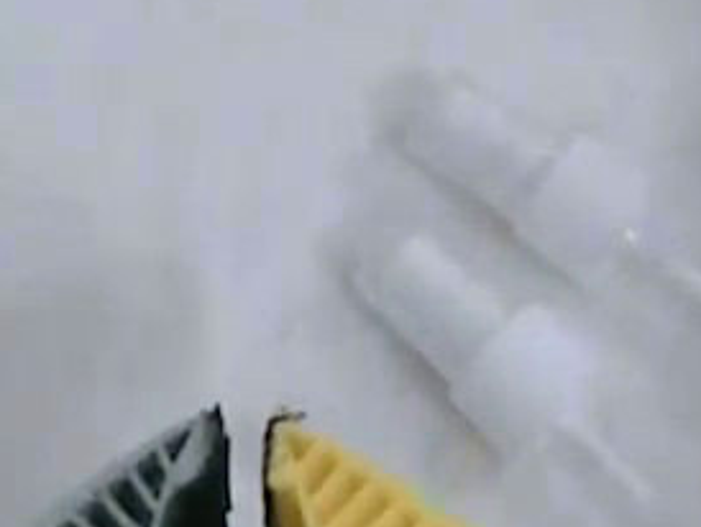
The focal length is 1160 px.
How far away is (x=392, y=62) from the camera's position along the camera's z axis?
0.20 meters

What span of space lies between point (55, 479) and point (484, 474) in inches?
2.62

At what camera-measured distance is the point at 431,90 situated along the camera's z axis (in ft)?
0.66

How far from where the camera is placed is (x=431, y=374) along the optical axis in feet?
0.61

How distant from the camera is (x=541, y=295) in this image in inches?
7.55

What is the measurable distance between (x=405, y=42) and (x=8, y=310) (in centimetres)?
8.1

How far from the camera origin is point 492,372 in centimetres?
18.5

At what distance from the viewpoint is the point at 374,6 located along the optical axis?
20.3 centimetres

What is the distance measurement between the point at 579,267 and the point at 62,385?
0.09 m

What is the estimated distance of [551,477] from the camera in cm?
18.5

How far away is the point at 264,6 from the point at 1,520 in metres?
0.10

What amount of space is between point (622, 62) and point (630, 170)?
2.0cm

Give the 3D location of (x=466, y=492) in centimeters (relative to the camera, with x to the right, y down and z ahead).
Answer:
(1.8, 3.5, 18.2)

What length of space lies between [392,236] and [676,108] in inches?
2.13

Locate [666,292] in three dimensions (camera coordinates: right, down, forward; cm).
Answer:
(5.1, 0.5, 19.4)

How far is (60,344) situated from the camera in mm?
184

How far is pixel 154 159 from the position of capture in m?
0.19

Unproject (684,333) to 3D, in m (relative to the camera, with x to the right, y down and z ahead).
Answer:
(0.054, 0.011, 0.192)
